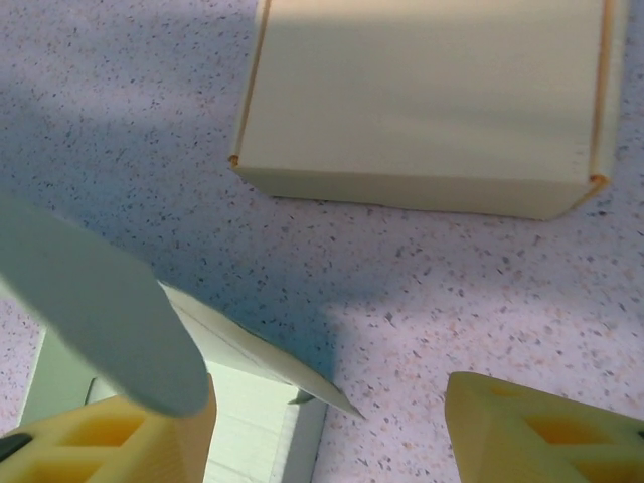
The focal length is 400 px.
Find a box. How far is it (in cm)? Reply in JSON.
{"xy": [473, 106], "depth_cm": 14.9}
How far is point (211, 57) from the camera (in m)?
0.249
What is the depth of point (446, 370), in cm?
17.8
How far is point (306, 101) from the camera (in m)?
0.174
